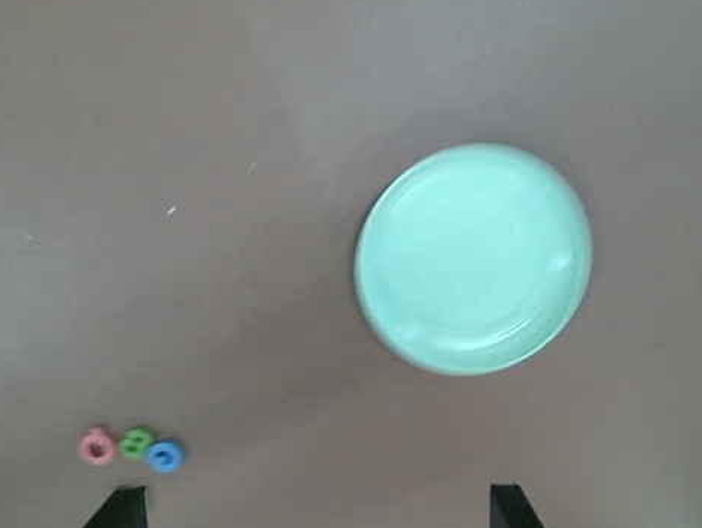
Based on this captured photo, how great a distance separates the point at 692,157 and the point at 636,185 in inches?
2.07

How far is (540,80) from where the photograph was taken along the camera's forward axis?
0.492 meters

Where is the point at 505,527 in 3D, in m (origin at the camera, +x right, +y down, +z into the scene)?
(0.035, 0.060, 0.130)

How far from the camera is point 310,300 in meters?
0.531

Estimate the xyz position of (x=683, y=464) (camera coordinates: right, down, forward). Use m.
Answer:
(0.328, 0.198, 0.560)

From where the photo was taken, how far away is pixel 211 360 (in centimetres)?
54.3

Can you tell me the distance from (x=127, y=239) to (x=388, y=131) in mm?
251

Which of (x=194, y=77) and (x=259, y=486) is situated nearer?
(x=194, y=77)

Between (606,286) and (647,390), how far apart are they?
0.113m

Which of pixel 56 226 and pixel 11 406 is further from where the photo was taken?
pixel 11 406

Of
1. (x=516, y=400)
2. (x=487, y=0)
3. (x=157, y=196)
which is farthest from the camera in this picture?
(x=516, y=400)

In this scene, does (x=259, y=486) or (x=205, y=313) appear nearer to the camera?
(x=205, y=313)

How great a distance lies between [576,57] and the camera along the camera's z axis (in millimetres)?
488

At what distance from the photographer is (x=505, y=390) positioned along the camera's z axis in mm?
546

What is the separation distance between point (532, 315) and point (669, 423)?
182mm

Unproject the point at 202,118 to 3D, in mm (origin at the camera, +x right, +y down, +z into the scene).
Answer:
(-127, -124, 501)

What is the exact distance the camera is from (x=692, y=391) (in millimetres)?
545

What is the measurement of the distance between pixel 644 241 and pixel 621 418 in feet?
0.568

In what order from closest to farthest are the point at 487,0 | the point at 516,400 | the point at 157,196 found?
the point at 487,0
the point at 157,196
the point at 516,400

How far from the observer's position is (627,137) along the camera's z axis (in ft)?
1.642

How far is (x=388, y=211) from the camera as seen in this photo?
0.505m

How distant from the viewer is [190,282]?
1.736 ft

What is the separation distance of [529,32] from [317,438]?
41.0cm
